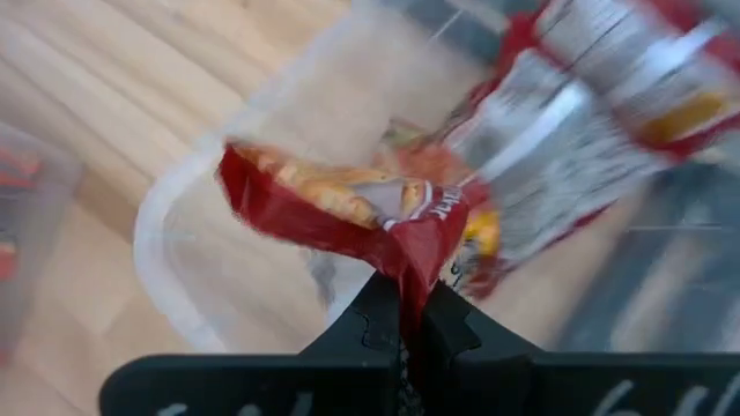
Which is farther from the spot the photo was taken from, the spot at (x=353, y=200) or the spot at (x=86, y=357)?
the spot at (x=86, y=357)
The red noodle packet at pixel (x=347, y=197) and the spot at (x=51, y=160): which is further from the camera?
the spot at (x=51, y=160)
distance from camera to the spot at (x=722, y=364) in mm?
approximately 35 millimeters
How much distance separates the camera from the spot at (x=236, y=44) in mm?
approximately 320 millimeters
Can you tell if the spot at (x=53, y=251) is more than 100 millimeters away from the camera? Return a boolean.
true
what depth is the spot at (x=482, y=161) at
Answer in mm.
approximately 199 millimeters
